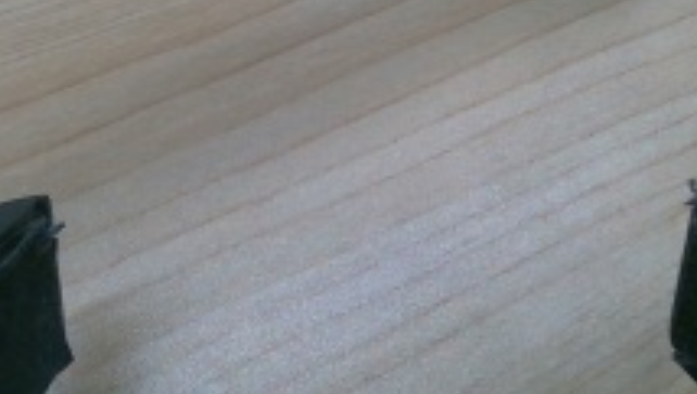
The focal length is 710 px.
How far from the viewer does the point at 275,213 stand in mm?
125

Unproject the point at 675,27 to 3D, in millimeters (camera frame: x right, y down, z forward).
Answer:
(70, -36, 156)

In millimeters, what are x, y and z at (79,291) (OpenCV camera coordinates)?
(-44, 16, 114)

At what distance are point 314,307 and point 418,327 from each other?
0.058ft

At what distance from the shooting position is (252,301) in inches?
4.62

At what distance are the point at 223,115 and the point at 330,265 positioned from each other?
0.035 meters

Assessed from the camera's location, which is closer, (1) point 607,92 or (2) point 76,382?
(2) point 76,382

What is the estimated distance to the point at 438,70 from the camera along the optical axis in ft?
0.469

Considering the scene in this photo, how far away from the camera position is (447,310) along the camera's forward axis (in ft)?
0.399

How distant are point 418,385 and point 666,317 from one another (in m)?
0.046

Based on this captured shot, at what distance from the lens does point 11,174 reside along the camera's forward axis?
12.1 centimetres

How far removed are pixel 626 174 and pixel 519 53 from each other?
32mm

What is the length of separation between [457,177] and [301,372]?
0.152 feet

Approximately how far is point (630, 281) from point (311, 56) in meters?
0.072

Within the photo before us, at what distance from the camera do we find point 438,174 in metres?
0.133

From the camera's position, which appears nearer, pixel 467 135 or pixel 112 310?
pixel 112 310

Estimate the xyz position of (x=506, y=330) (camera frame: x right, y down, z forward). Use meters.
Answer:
(0.026, 0.022, 0.122)

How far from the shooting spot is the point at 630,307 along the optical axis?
127mm

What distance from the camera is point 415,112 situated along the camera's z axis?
138mm

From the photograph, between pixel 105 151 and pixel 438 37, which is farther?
pixel 438 37

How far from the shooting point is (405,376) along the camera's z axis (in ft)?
0.380
